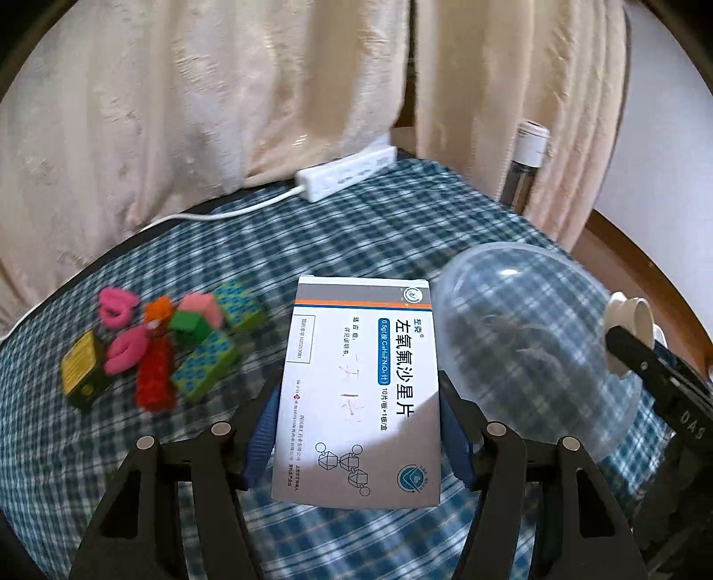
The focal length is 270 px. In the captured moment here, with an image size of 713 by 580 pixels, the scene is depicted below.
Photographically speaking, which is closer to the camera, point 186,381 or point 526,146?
point 186,381

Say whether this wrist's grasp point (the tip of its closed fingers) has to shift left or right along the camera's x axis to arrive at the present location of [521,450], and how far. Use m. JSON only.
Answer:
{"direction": "right", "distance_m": 0.048}

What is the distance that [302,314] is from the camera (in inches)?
4.57

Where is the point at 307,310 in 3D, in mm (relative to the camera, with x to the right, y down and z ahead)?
(-22, 4, 117)

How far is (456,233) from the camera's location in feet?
1.018

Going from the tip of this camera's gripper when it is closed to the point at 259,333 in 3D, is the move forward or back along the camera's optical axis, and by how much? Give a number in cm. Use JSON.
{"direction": "forward", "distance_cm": 9.6}

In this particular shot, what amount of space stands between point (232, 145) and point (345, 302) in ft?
1.043

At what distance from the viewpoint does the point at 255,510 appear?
0.438 ft

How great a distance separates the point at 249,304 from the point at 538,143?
63.1cm

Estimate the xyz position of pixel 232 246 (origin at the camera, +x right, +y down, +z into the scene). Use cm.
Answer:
(-15.4, -6.9, 30.9)

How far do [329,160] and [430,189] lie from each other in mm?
158

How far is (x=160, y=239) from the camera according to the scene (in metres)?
0.335

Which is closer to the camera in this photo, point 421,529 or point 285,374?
point 285,374

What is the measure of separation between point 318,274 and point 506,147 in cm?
45.3

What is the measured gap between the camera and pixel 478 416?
0.080m

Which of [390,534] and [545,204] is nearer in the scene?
[390,534]

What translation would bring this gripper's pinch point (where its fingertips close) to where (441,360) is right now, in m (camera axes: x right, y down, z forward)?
(0.055, 0.003, 0.041)

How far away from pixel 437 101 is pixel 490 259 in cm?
40.9

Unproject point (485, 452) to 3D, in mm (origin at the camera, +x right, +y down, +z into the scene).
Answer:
(38, 45, 67)

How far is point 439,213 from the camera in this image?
13.51 inches

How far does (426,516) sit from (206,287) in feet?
0.949

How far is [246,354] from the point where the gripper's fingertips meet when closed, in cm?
12.3

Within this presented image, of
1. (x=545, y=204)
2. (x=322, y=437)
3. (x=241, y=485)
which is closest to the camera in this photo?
(x=241, y=485)

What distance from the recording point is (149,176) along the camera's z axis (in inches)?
11.19

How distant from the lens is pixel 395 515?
134 millimetres

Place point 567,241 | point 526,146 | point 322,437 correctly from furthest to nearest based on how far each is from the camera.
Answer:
point 567,241, point 526,146, point 322,437

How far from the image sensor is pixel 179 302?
0.253 metres
